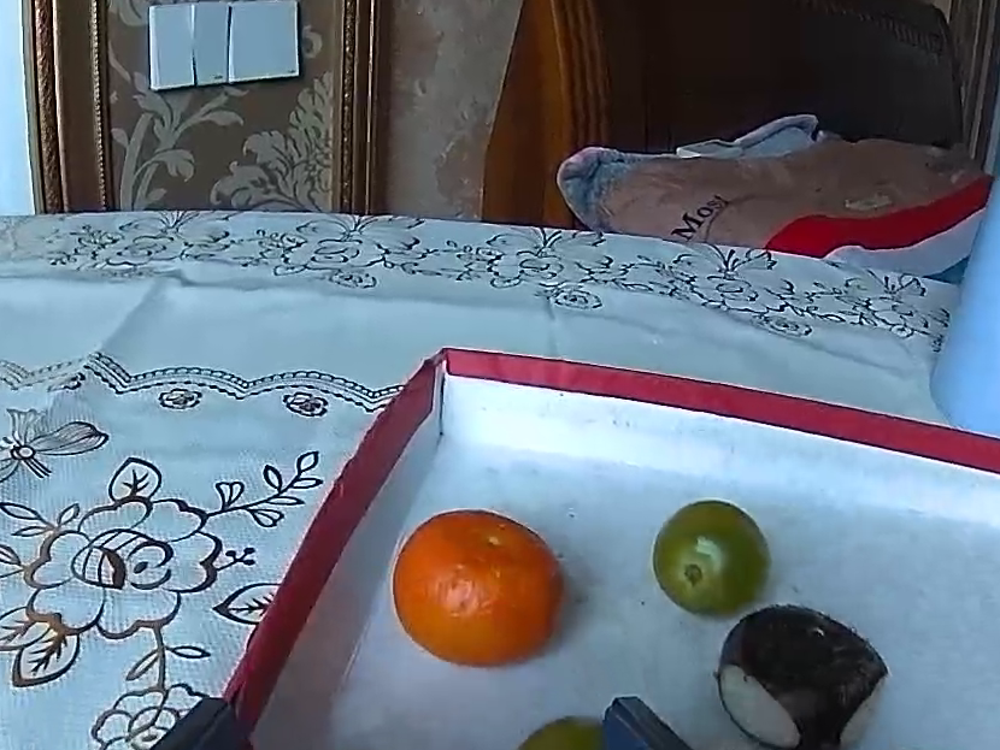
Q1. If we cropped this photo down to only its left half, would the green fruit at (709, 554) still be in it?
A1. no

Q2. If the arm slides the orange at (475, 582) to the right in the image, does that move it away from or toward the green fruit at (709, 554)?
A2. toward

